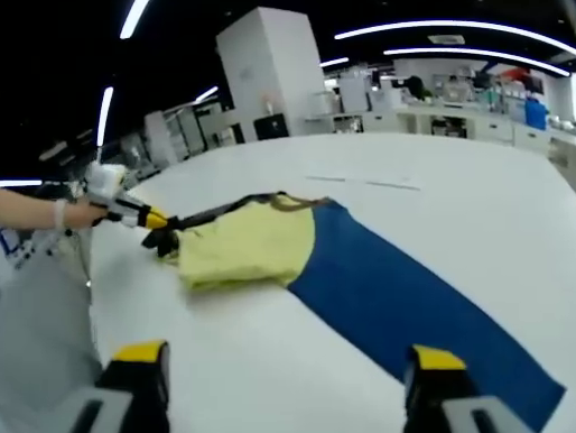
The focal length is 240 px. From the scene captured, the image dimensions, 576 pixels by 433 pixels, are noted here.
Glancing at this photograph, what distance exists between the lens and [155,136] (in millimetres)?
5123

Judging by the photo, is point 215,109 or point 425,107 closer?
point 425,107

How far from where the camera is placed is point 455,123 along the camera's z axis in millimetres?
3462

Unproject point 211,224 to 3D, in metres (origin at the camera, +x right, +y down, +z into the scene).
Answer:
(-0.141, 0.014, 0.417)

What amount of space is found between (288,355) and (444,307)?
0.155 m

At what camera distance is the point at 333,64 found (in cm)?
505.5

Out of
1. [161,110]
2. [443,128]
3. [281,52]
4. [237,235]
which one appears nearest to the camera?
[237,235]

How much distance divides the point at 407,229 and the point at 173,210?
64.4cm

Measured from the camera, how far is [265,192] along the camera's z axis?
1.890 ft

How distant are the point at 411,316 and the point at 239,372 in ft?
0.549

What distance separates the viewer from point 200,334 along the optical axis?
0.225 m

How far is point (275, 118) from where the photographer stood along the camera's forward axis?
2777 millimetres

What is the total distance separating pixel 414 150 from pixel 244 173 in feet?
1.832

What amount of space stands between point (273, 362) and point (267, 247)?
0.159m

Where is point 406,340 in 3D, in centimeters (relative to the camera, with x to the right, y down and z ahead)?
(10.2, 10.3, 16.2)

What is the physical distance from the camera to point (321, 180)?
554 mm

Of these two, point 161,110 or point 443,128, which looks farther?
point 161,110

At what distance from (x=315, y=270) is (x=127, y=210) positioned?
0.381m

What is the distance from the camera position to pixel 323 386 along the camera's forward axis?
149mm

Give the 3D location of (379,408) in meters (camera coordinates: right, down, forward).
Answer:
(0.068, 0.137, 0.118)

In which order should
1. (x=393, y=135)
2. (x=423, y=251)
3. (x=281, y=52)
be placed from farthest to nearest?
(x=281, y=52)
(x=393, y=135)
(x=423, y=251)

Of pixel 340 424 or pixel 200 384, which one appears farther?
pixel 200 384

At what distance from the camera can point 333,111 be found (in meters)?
2.645
